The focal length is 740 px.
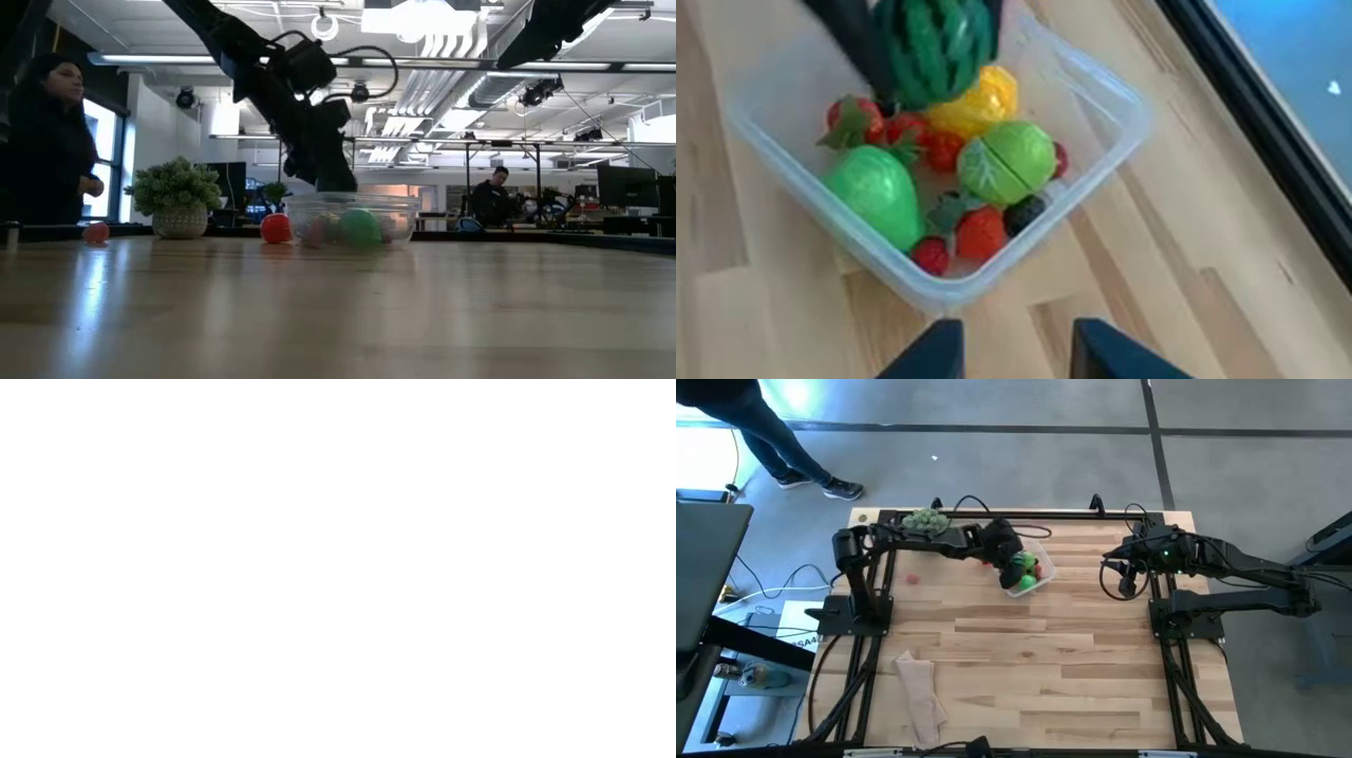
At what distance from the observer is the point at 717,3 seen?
0.497 metres

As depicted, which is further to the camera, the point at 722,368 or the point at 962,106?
the point at 962,106

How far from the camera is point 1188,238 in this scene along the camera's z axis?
0.452 meters

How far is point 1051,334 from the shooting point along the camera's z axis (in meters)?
0.396

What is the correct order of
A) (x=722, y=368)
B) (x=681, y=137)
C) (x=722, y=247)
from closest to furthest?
(x=722, y=368), (x=722, y=247), (x=681, y=137)

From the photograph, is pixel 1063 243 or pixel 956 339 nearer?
pixel 956 339

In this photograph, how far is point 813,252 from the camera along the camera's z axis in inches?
15.60

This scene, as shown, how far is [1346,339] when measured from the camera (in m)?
0.430

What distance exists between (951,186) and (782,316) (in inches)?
4.73

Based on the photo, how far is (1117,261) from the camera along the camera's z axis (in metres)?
0.433

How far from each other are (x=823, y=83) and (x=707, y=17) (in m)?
0.132

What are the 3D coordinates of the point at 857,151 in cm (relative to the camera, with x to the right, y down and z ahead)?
(-8.3, -2.0, 38.4)

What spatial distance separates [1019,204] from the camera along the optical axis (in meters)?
0.398

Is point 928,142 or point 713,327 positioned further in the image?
point 928,142

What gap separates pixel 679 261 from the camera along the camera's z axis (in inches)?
14.88

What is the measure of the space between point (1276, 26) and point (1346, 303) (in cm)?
185.2

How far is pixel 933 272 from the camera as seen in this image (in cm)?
37.6

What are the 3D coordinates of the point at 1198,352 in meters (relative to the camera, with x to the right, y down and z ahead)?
(0.098, 0.089, 0.407)

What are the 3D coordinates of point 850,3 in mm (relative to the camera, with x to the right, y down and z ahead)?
(-73, -82, 327)

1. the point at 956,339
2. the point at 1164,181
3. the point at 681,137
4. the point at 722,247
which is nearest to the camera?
the point at 956,339

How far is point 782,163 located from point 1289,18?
2.071m

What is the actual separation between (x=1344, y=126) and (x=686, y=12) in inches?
70.53

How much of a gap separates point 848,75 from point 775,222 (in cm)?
9.7
